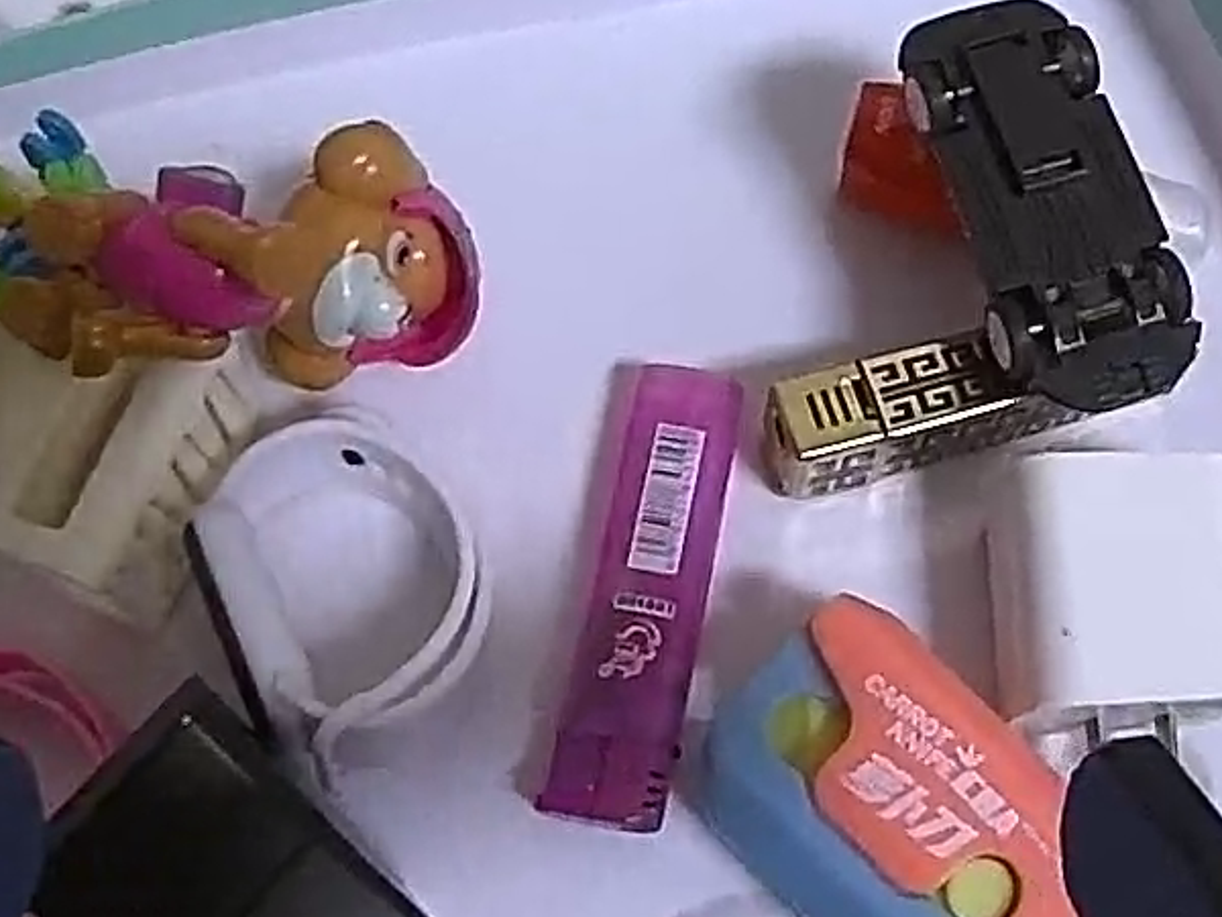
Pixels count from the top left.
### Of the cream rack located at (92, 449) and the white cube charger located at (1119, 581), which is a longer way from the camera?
cream rack

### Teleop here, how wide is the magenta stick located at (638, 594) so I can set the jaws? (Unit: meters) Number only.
0.02

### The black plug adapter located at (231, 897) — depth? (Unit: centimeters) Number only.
16

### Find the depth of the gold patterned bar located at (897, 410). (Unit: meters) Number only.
0.20

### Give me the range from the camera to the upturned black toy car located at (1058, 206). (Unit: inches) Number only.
8

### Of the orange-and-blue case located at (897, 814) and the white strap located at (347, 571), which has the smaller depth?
orange-and-blue case

